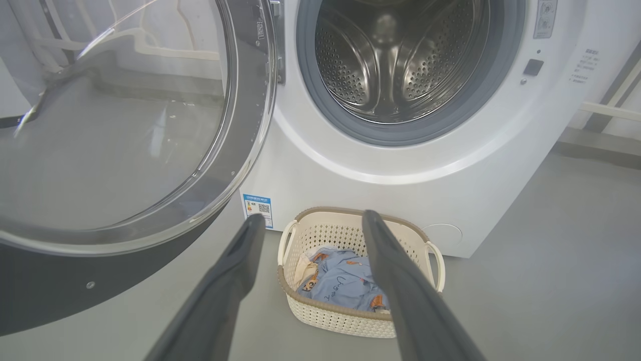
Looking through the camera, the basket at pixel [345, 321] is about 400 millimeters away.
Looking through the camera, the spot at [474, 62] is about 400 millimeters away.
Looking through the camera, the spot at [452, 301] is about 540 millimeters away.
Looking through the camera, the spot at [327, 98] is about 435 millimeters away.
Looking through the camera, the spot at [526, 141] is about 413 millimeters away.
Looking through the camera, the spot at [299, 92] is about 428 millimeters away.
